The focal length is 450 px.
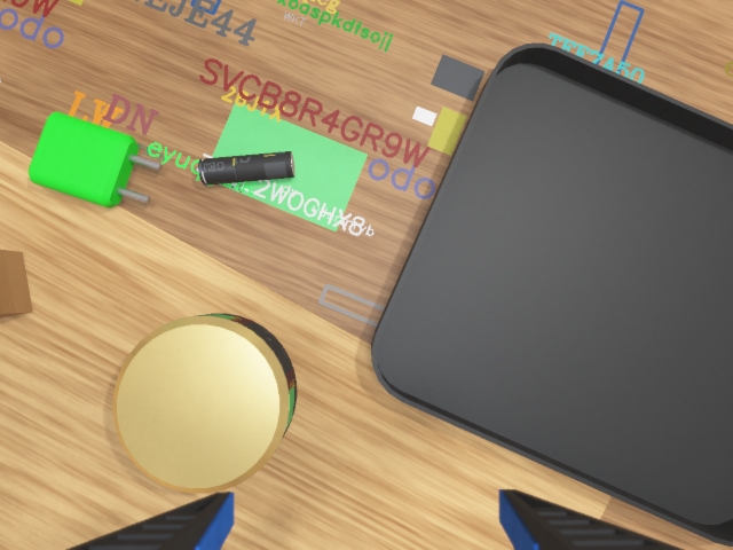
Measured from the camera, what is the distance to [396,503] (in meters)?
0.25

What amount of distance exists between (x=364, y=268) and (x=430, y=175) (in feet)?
0.21

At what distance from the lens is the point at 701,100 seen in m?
0.26

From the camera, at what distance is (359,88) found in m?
0.26

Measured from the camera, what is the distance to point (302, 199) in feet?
0.84

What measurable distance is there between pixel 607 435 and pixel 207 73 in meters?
0.30

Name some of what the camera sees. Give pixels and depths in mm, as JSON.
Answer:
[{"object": "can", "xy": [204, 401], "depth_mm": 214}, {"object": "tray", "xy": [580, 288], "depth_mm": 251}, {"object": "battery", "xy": [246, 167], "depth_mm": 242}, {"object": "charger", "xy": [87, 160], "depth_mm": 237}]

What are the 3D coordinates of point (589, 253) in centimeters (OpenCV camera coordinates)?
(12.4, -1.2, 25.2)

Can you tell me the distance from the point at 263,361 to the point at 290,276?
0.06 m

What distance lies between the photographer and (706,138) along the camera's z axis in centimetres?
25.4

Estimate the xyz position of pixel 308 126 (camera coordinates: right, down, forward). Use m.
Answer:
(-0.033, -0.085, 0.258)

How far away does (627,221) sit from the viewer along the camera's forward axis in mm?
253

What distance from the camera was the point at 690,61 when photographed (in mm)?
262

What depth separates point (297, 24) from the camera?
0.26 m

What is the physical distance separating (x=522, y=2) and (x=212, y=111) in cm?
19.0
